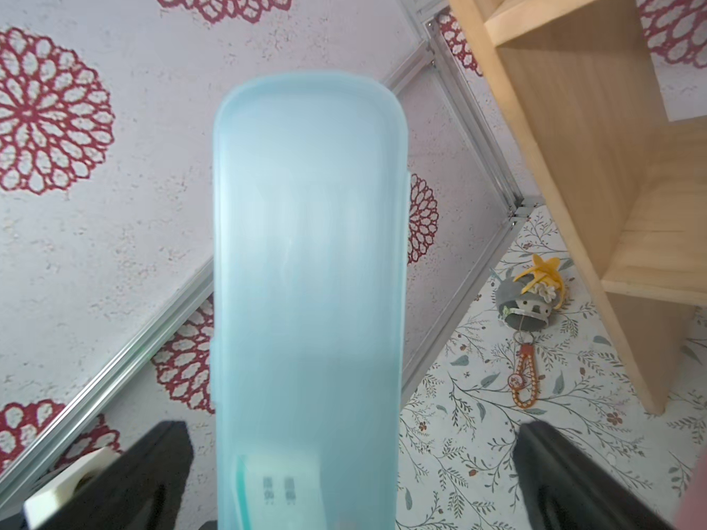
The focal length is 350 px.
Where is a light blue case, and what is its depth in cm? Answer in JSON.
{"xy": [309, 135], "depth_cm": 12.2}
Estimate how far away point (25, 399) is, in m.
0.43
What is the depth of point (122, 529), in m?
0.07
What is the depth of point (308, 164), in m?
0.12
